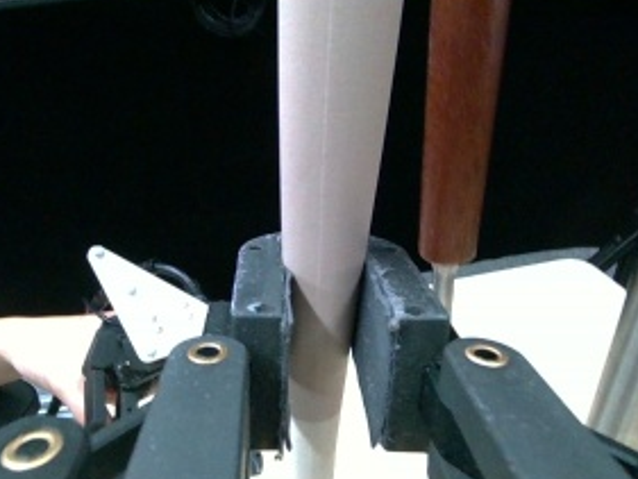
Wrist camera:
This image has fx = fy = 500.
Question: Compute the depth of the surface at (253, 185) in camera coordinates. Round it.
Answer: 1.2 metres.

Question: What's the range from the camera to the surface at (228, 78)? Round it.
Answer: 1.1 metres.

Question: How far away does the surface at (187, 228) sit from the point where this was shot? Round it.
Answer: 1.2 metres.

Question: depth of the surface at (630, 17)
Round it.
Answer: 1.2 metres.

